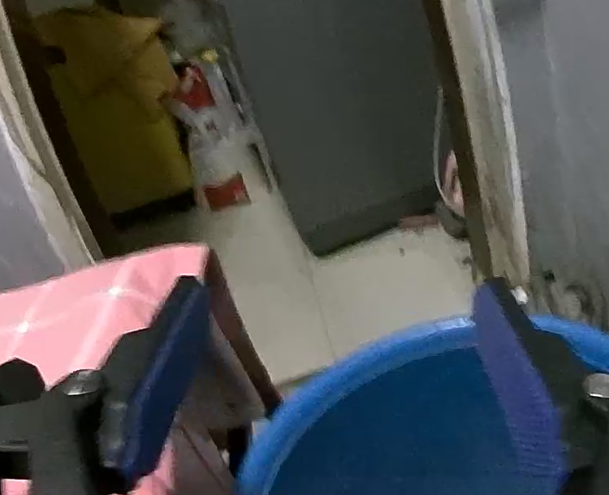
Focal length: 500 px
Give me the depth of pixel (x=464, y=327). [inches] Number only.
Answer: 13.4
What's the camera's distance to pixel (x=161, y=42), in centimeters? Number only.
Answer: 149.9
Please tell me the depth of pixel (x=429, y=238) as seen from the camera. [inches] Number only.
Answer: 47.3
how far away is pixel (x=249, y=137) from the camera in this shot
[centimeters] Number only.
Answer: 164.2
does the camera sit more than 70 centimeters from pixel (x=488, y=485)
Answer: no
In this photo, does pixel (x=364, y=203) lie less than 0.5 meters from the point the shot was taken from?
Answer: no
